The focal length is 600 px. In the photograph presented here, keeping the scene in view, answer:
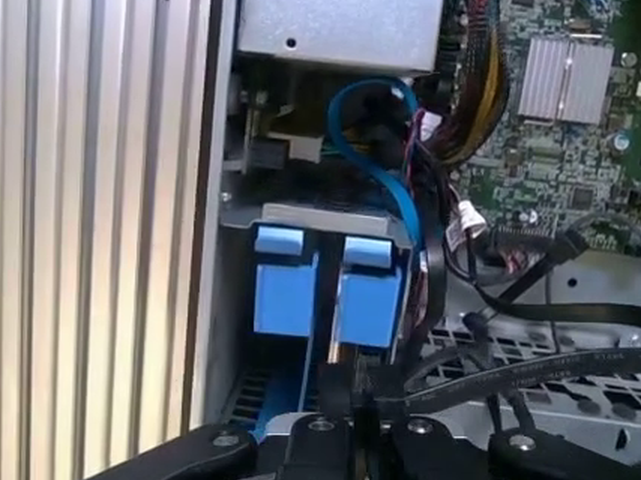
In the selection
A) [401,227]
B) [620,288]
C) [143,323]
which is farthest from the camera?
[143,323]

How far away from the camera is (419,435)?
114 mm

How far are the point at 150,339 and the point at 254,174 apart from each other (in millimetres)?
210

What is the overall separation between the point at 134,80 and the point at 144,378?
0.640ft

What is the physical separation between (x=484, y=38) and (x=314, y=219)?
0.359ft

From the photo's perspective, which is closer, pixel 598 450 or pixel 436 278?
pixel 436 278

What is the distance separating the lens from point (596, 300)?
0.36m

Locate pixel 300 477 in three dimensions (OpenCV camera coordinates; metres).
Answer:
(-0.003, 0.037, 0.095)

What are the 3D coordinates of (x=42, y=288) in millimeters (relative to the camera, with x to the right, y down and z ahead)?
(-181, 32, 384)

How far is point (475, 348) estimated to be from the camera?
1.097 feet

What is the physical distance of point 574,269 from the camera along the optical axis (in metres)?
0.36

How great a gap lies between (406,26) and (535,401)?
19.7cm

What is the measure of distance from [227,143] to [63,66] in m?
0.21

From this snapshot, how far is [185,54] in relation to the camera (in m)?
0.35

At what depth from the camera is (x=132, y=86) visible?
13.89 inches

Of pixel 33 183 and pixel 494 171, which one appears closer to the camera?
pixel 494 171

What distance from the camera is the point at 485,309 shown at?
0.35 m

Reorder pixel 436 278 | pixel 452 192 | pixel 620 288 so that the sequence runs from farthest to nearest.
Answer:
1. pixel 620 288
2. pixel 452 192
3. pixel 436 278

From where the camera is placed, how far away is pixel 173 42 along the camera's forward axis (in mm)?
346

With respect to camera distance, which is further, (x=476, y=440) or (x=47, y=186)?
(x=47, y=186)

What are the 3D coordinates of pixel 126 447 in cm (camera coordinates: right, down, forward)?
(-13.3, 14.2, 41.3)

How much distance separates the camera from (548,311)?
1.154ft

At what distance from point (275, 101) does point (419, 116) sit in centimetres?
6.1
